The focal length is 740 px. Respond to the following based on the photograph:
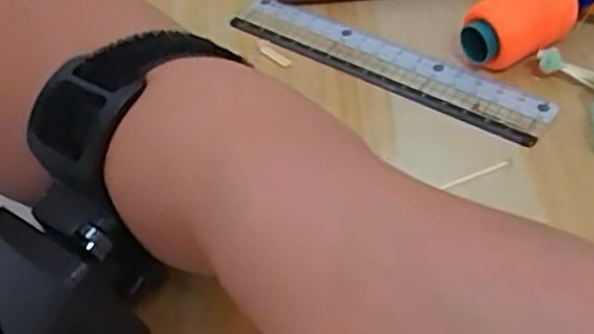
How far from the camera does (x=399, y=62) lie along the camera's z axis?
0.333 meters

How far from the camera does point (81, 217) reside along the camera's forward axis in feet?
0.735

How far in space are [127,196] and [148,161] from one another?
0.016m

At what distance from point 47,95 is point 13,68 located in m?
0.056

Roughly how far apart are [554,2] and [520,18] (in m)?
0.018

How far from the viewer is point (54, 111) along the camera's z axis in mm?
219

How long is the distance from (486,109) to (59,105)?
0.577 ft

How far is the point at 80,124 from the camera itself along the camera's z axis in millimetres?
210

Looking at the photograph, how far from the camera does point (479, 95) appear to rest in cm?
31.6

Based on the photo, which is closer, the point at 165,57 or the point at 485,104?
the point at 165,57

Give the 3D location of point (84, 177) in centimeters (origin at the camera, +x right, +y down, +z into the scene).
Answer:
(-6.1, 0.3, 21.2)

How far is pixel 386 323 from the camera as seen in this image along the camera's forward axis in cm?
14.0

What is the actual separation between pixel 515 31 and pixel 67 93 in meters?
0.190

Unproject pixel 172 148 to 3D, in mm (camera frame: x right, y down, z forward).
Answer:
(-32, -5, 189)

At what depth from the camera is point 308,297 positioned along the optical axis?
149 mm

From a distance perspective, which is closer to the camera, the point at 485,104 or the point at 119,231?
the point at 119,231

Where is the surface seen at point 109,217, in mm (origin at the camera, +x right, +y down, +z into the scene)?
(-55, 15, 216)

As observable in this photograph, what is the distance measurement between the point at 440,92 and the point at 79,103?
16.4 centimetres

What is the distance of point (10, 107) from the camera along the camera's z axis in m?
0.270

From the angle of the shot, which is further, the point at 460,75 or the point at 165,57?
the point at 460,75

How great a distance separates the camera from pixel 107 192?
209 millimetres
